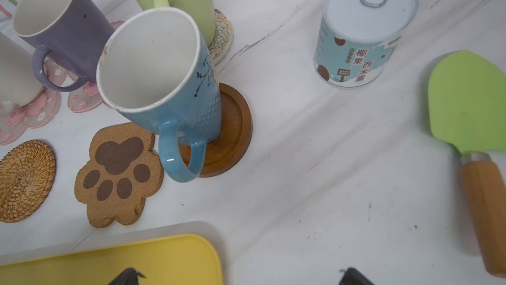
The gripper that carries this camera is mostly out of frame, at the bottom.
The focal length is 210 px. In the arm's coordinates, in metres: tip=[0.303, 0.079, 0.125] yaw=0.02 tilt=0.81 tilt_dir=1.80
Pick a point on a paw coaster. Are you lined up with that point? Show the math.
Paw coaster: at (120, 176)
Going straight down, the gripper lands at: (260, 256)
Error right in the image: about -0.163 m
Error up in the image: about 0.081 m
Image right, in the arm's axes = (cos(yaw), sin(yaw)) = (cos(0.02), sin(0.02)) = (1.000, 0.020)
Image up, in the arm's axes = (-sin(yaw), cos(yaw)) = (-0.020, 1.000)
Move = error right * image right + error up * image up = -0.163 * (1.000, 0.020) + 0.081 * (-0.020, 1.000) = (-0.165, 0.078) m
Target = tip + move = (0.303, 0.079) + (-0.165, 0.078) = (0.138, 0.157) m
Length of the move = sqrt((-0.165)^2 + 0.078^2) = 0.183 m
Lined up (within 0.02 m)? 0.183 >= 0.02, so no
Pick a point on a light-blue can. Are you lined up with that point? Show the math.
Light-blue can: at (368, 16)
Going straight down, the gripper lands at: (260, 256)
Error right in the image: about 0.107 m
Error up in the image: about 0.185 m
Image right, in the arm's axes = (cos(yaw), sin(yaw)) = (cos(0.02), sin(0.02)) = (1.000, 0.020)
Image up, in the arm's axes = (-sin(yaw), cos(yaw)) = (-0.020, 1.000)
Move = error right * image right + error up * image up = 0.107 * (1.000, 0.020) + 0.185 * (-0.020, 1.000) = (0.103, 0.187) m
Target = tip + move = (0.303, 0.079) + (0.103, 0.187) = (0.406, 0.266) m
Length of the move = sqrt(0.103^2 + 0.187^2) = 0.213 m
Lined up (within 0.02 m)? 0.213 >= 0.02, so no
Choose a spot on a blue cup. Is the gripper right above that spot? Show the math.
Blue cup: at (137, 78)
Going straight down, the gripper lands at: (260, 256)
Error right in the image: about -0.092 m
Error up in the image: about 0.140 m
Image right, in the arm's axes = (cos(yaw), sin(yaw)) = (cos(0.02), sin(0.02)) = (1.000, 0.020)
Image up, in the arm's axes = (-sin(yaw), cos(yaw)) = (-0.020, 1.000)
Move = error right * image right + error up * image up = -0.092 * (1.000, 0.020) + 0.140 * (-0.020, 1.000) = (-0.095, 0.138) m
Target = tip + move = (0.303, 0.079) + (-0.095, 0.138) = (0.208, 0.217) m
Length of the move = sqrt((-0.095)^2 + 0.138^2) = 0.168 m
Lined up (within 0.02 m)? 0.168 >= 0.02, so no
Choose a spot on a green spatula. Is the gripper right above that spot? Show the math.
Green spatula: at (473, 100)
Going straight down, the gripper lands at: (260, 256)
Error right in the image: about 0.205 m
Error up in the image: about 0.129 m
Image right, in the arm's axes = (cos(yaw), sin(yaw)) = (cos(0.02), sin(0.02)) = (1.000, 0.020)
Image up, in the arm's axes = (-sin(yaw), cos(yaw)) = (-0.020, 1.000)
Move = error right * image right + error up * image up = 0.205 * (1.000, 0.020) + 0.129 * (-0.020, 1.000) = (0.202, 0.133) m
Target = tip + move = (0.303, 0.079) + (0.202, 0.133) = (0.505, 0.212) m
Length of the move = sqrt(0.202^2 + 0.133^2) = 0.242 m
Lined up (within 0.02 m)? 0.242 >= 0.02, so no
